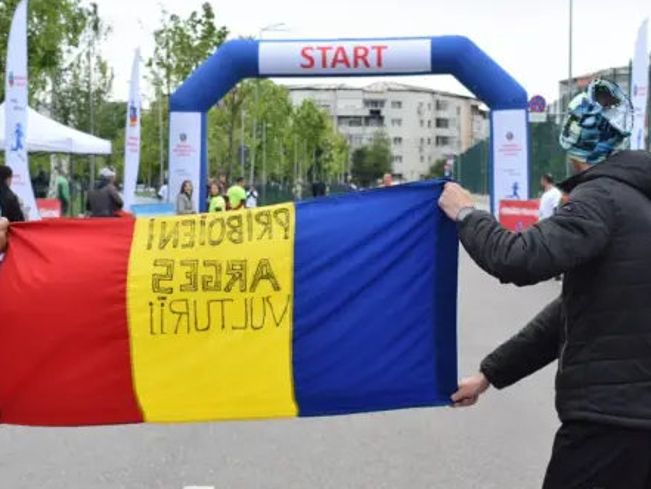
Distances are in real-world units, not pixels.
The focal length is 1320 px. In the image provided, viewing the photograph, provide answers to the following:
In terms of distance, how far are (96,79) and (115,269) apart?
6406 cm

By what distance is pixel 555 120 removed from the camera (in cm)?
4736

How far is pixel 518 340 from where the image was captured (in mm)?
4465

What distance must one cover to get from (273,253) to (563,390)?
4.31 ft

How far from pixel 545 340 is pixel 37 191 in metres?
38.6

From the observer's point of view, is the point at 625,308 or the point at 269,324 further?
the point at 269,324

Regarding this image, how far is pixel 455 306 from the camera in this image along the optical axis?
4880 millimetres

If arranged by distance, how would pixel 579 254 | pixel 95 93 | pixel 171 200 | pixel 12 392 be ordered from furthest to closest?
pixel 95 93 → pixel 171 200 → pixel 12 392 → pixel 579 254

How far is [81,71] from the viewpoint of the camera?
66.8 meters

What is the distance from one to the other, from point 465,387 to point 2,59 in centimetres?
4189

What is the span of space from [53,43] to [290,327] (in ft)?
135

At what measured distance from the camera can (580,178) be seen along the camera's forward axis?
4.01 meters

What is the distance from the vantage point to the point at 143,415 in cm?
492

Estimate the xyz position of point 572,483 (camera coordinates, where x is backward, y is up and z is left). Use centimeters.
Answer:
(-387, -70, -72)

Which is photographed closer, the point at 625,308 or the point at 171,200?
the point at 625,308

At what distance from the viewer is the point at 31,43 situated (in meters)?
43.4

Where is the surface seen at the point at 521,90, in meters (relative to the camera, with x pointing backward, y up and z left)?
(-30.78, 3.58, -4.58)

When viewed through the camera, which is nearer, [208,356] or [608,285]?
[608,285]

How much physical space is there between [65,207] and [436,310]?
34032mm

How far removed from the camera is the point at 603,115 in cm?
400

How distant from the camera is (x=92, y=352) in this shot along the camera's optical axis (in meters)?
4.79

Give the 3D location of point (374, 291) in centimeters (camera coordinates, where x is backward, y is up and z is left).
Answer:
(-484, -17, -18)

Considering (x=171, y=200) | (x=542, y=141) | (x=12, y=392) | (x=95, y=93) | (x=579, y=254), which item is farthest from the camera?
(x=95, y=93)
